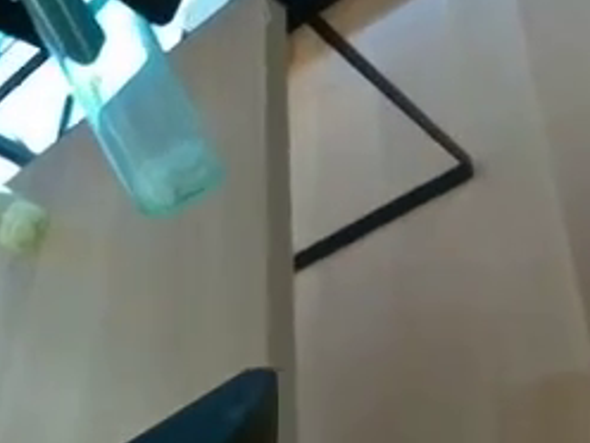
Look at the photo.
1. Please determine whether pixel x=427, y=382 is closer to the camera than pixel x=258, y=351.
nope
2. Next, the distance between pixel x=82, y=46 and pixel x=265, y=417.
From pixel x=82, y=46 to pixel x=265, y=417 it is 12.0 centimetres.
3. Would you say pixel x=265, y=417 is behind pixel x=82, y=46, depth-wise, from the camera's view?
nope
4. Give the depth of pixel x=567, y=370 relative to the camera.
Pixel x=567, y=370 sits 29.6 centimetres from the camera.
